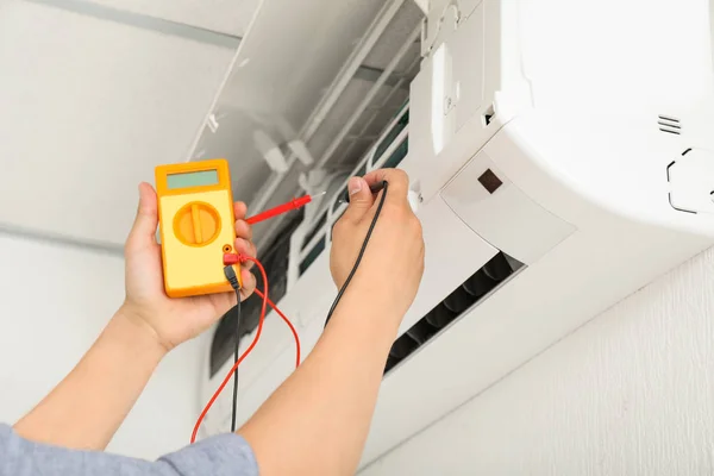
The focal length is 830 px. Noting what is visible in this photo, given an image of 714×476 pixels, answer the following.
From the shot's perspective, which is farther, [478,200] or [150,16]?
[150,16]

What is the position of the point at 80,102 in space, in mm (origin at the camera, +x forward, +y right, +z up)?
(1424, -473, 231)

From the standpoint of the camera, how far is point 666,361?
2.72ft

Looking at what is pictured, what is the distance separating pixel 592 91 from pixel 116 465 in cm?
54

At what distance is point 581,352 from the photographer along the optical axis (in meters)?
0.95

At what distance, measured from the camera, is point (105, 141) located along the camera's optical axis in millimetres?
1504

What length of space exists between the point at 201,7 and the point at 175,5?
0.04 metres

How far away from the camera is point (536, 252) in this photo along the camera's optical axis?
2.73 feet

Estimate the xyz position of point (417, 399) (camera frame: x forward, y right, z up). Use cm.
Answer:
(114, 8, -22)

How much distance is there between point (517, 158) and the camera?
2.45ft

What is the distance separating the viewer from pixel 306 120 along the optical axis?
4.36 ft

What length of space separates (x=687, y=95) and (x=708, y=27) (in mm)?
109

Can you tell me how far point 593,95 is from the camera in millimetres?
779

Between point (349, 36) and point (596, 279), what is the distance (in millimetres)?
520

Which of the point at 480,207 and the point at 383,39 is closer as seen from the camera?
the point at 480,207

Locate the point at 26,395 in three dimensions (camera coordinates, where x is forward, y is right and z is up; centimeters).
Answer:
(157, -62, -30)

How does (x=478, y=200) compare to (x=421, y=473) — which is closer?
(x=478, y=200)

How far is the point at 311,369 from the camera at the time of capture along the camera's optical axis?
0.60 meters

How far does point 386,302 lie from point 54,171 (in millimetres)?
1081

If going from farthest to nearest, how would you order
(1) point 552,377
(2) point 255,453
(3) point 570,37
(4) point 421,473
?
(4) point 421,473, (1) point 552,377, (3) point 570,37, (2) point 255,453

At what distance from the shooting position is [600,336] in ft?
3.04

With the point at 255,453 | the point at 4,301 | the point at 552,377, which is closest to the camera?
the point at 255,453

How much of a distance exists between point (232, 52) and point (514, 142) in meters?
0.74
